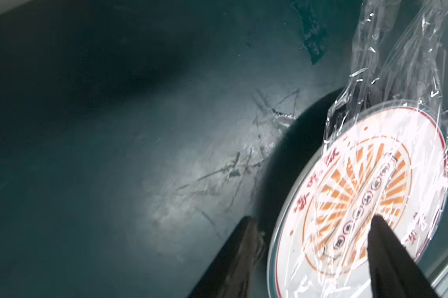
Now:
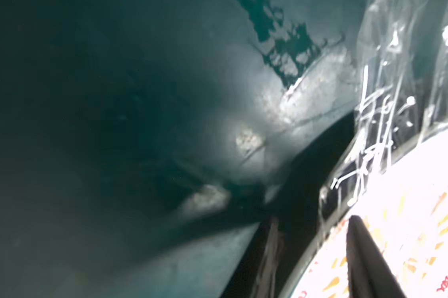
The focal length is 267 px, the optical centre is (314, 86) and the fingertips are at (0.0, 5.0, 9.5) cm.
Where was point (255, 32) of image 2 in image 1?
[303, 28]
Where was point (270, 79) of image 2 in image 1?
[306, 55]
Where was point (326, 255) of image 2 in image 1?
[321, 177]
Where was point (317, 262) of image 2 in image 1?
[314, 177]
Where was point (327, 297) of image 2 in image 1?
[320, 216]
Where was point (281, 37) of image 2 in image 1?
[314, 33]
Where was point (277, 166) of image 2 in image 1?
[301, 107]
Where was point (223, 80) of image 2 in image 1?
[285, 49]
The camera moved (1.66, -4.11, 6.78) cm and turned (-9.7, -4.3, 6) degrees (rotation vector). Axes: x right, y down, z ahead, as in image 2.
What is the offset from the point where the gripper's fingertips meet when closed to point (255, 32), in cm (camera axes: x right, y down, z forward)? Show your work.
In image 1: (303, 28)
Lens distortion: small
Corrected for the turn = (303, 28) rotated by (9.7, 4.3, -6) degrees = (314, -21)
Shift in x = 314 - 255 = 59 px
Pixels from centre = 314 - 314 = 0 px
Depth = (focal length · move right - pixels from centre · move ahead) / shift = (267 · 1.66 - 0 · 6.78) / 59 = (443.22 - 0) / 59 = 443.22 / 59 = 7.5 cm
Right of the camera = (x - centre x) · depth / focal length = (255 - 314) · 7.5 / 267 = -1.7 cm
Down from the camera = (y - centre y) · depth / focal length = (32 - 86) · 7.5 / 267 = -1.5 cm
Offset = (right, down, depth) - fingertips = (-1.7, -1.5, 7.5) - (0.0, 5.0, 9.5) = (-1.7, -6.5, -2.0) cm
Is that point where the fingertips would close? no
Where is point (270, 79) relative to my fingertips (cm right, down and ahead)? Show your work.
In image 1: (306, 55)
Lens distortion: small
Corrected for the turn = (306, 55) rotated by (9.7, 4.3, -6) degrees = (320, 8)
Shift in y = 8 - 79 = -71 px
Pixels from centre = 8 - 86 = -78 px
Depth = (focal length · move down - pixels from centre · move ahead) / shift = (267 · (-4.11) - (-78) · 6.78) / (-71) = (-1097.37 - (-528.84)) / (-71) = -568.53 / (-71) = 8.0 cm
Right of the camera = (x - centre x) · depth / focal length = (270 - 314) · 8.0 / 267 = -1.3 cm
Down from the camera = (y - centre y) · depth / focal length = (79 - 86) · 8.0 / 267 = -0.2 cm
Offset = (right, down, depth) - fingertips = (-1.3, -0.2, 8.0) - (0.0, 5.0, 9.5) = (-1.3, -5.2, -1.5) cm
Is that point where the fingertips would close? no
